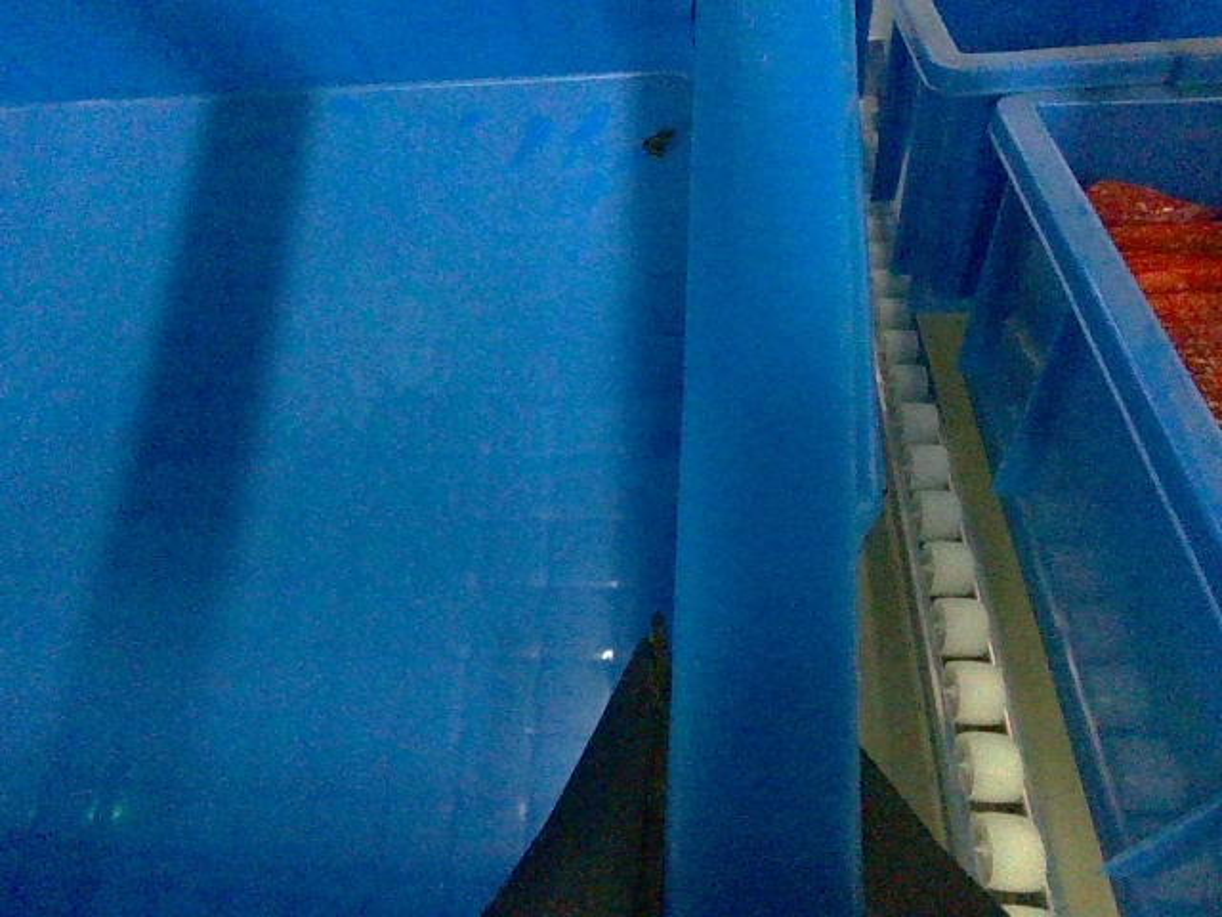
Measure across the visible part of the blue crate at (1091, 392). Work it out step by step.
True size ≈ 35.8 cm
Endpoints: (1091, 94), (1091, 803)
Size in the image = 803 - 94 = 709 px
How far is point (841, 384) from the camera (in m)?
0.071
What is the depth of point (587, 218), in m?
0.271
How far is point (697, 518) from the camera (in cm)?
7.0
